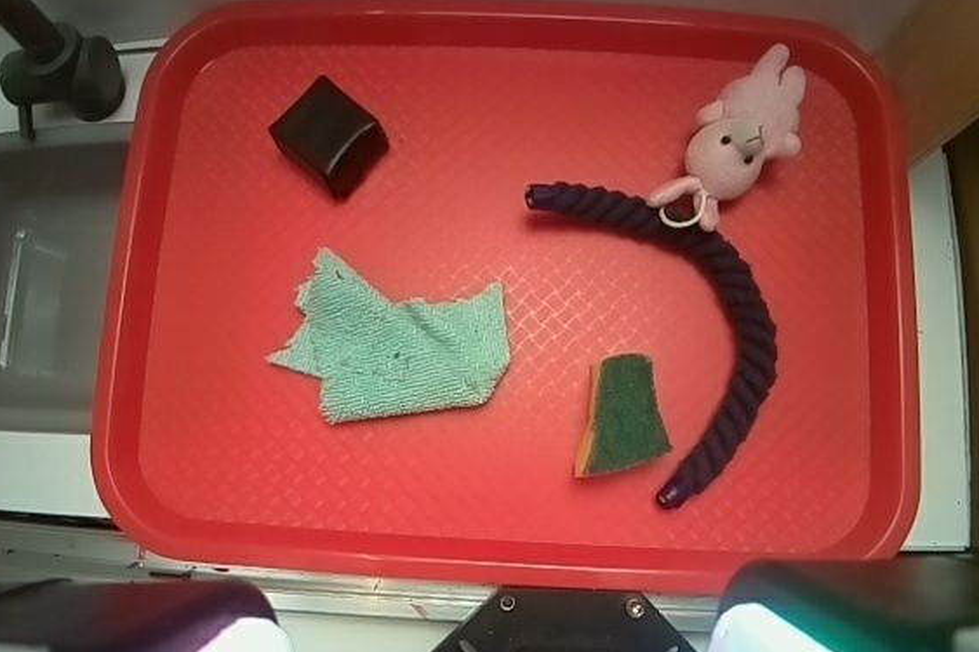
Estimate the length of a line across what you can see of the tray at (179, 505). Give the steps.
True size: about 40.8 cm
Edges: (113, 273), (912, 314)
Size in the image = sqrt((912 - 113)^2 + (314 - 273)^2) = 800 px
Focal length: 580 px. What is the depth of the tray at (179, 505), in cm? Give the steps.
Distance = focal length * true size / size in the image = 580 * 40.8 / 800 = 29.6 cm
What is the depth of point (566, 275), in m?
0.294
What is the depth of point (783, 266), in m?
0.294
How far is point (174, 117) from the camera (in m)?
0.306
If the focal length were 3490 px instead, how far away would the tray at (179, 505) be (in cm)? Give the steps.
Distance = focal length * true size / size in the image = 3490 * 40.8 / 800 = 178.0 cm
